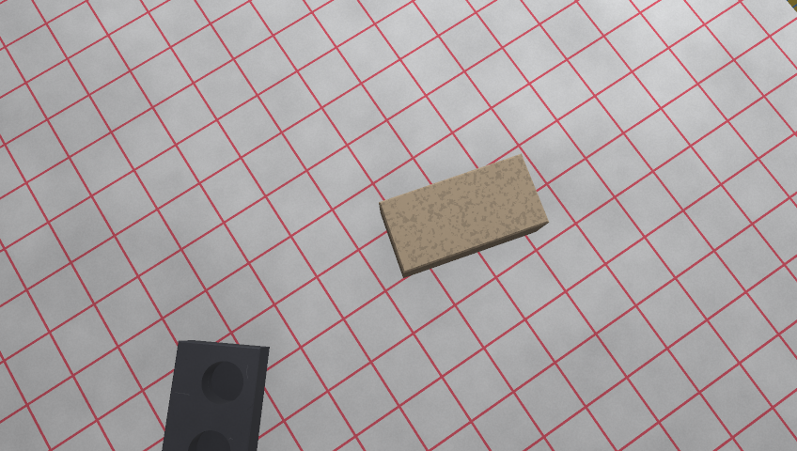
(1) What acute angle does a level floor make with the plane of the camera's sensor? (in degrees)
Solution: 10 deg
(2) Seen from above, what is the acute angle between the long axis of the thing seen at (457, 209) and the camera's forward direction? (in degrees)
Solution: 72 deg
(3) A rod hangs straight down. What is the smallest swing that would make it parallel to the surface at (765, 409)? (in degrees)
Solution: 90 deg
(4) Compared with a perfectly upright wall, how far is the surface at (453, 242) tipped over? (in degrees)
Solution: 90 deg
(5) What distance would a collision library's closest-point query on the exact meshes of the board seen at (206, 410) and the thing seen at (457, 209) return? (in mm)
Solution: 76 millimetres
